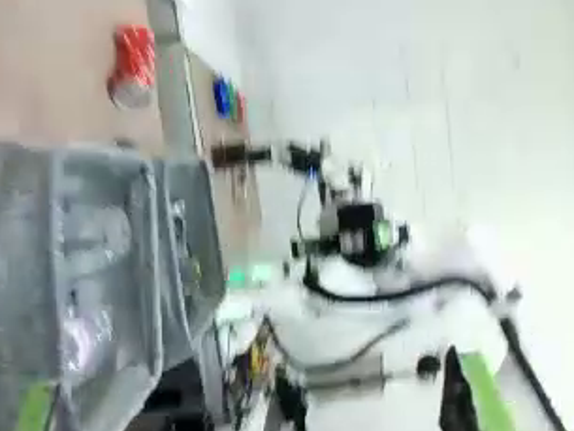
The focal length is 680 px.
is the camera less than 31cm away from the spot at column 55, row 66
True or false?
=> False.
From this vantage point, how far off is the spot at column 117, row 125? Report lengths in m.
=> 0.865m.
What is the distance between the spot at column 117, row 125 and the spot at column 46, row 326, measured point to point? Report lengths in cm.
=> 52.2cm.
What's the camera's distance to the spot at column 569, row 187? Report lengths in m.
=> 3.778m.
